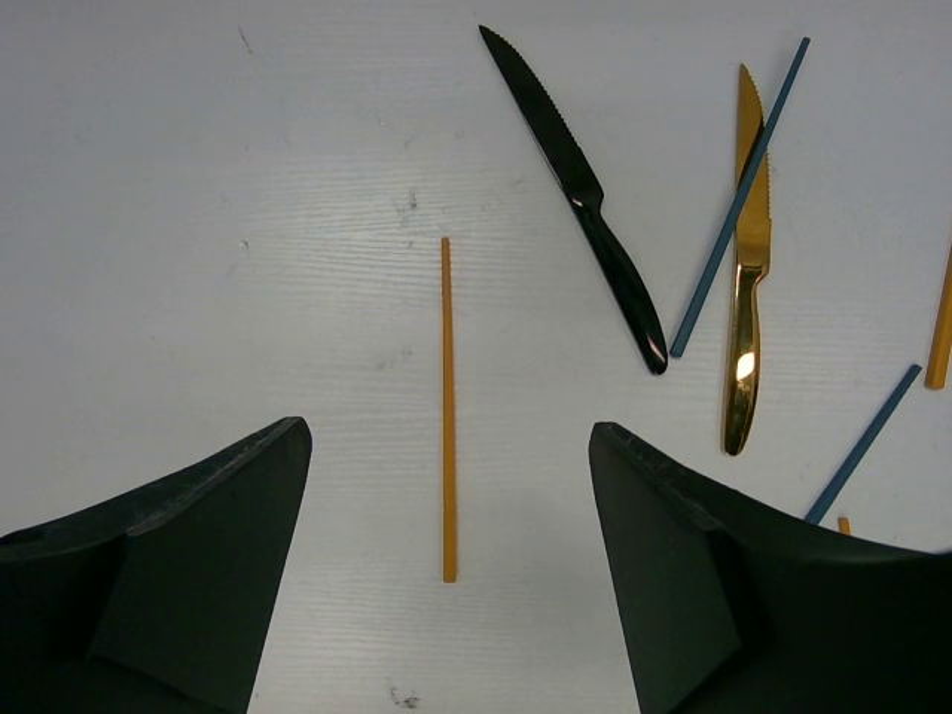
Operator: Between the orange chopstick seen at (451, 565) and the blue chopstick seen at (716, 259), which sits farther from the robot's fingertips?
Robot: blue chopstick
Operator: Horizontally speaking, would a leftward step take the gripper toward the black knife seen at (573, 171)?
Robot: no
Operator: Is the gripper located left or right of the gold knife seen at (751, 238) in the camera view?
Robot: left
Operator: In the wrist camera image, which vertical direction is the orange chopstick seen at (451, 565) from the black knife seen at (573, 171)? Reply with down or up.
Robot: down
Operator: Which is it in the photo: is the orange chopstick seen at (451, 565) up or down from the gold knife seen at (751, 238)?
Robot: down
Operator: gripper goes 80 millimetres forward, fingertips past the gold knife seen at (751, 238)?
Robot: no
